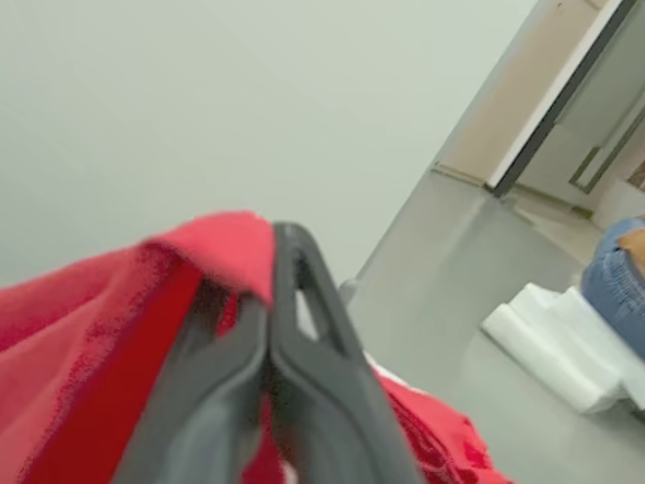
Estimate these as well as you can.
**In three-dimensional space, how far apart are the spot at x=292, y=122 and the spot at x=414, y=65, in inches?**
8.7in

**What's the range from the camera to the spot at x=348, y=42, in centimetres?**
102.6cm

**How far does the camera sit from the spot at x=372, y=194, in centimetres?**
126.0cm

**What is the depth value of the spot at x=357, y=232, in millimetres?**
1272mm

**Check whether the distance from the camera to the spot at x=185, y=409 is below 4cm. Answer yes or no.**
no

